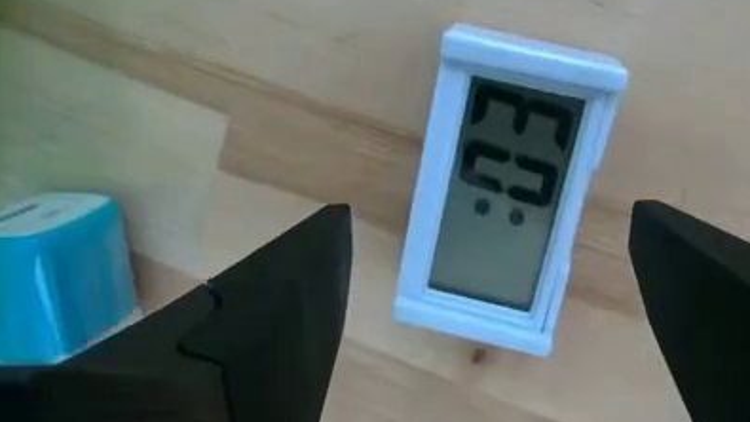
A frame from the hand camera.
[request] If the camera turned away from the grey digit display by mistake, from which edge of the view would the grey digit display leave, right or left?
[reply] Right.
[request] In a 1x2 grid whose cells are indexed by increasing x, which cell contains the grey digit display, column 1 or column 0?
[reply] Column 1.
